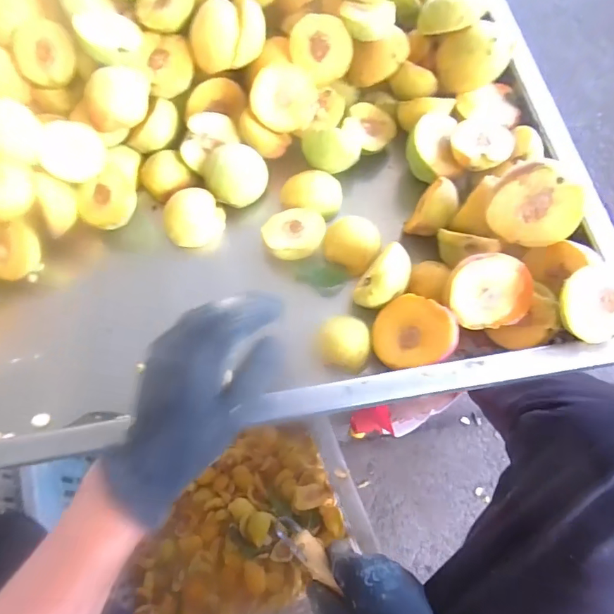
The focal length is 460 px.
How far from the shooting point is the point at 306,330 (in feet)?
1.510

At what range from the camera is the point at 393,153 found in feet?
1.718

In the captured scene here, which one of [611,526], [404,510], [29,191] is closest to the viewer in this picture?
[611,526]

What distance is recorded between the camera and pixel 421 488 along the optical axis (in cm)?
74.4

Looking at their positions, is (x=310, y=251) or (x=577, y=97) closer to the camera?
(x=310, y=251)

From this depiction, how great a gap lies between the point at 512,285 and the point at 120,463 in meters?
0.318

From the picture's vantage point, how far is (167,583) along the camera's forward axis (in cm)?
61.3

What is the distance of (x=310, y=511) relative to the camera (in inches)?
23.85

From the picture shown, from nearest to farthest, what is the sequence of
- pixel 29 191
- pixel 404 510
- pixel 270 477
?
pixel 29 191 → pixel 270 477 → pixel 404 510

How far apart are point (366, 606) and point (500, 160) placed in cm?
41.3

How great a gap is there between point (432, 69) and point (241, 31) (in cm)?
20.2

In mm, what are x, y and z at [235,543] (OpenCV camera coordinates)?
(-96, 317, 582)

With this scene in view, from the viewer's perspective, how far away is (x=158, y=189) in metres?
0.487

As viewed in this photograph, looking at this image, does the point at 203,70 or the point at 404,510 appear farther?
the point at 404,510

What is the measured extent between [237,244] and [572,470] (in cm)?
38.6

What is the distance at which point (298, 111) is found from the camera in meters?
0.486

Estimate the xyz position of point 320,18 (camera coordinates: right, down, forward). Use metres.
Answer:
(0.013, -0.279, 0.471)

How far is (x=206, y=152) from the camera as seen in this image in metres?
0.476

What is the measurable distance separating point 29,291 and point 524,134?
1.681 ft

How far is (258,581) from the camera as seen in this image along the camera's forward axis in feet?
1.824

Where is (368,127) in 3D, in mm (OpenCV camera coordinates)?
(64, -185, 499)

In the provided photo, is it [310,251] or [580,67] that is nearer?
[310,251]

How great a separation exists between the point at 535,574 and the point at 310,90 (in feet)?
1.570
